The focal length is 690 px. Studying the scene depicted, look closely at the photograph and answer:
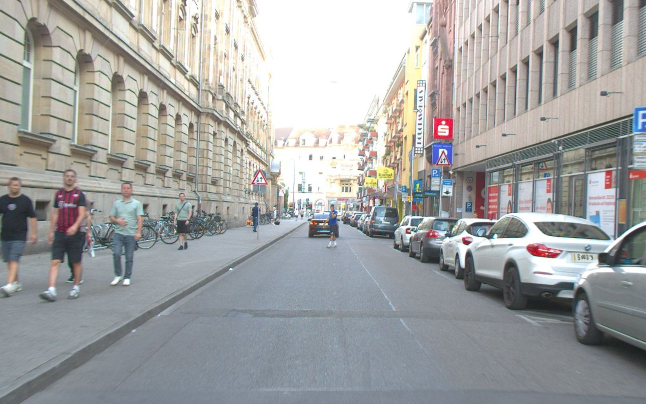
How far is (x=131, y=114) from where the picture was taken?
26.0 m

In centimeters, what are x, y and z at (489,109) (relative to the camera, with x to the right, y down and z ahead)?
(819, -431, 3353)

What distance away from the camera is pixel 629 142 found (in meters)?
11.5

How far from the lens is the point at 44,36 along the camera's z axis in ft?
60.0

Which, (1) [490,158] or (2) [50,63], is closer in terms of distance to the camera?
(2) [50,63]

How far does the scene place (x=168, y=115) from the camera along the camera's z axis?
3216cm

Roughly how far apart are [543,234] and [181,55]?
27359 mm

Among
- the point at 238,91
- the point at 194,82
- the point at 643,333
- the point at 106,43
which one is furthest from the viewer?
the point at 238,91

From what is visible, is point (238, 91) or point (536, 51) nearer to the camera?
point (536, 51)

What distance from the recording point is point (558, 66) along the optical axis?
2349 centimetres

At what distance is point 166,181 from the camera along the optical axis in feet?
106

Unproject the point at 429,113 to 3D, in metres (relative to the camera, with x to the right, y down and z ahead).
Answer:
(7.87, -6.18, 50.37)

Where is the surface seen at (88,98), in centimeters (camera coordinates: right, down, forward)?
(-737, -311, 2186)

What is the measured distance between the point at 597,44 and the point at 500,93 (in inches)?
461

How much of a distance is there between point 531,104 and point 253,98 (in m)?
46.1

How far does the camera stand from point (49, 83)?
60.8 feet

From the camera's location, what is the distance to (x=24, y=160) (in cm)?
1710

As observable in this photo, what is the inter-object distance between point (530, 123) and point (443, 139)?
15.8 m

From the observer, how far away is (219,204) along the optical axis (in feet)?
140

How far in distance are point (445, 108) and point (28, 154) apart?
103 ft

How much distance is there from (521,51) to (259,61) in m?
48.3

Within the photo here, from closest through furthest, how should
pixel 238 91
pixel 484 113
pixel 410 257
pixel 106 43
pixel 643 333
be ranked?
pixel 643 333, pixel 106 43, pixel 410 257, pixel 484 113, pixel 238 91

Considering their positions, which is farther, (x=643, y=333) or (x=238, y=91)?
(x=238, y=91)
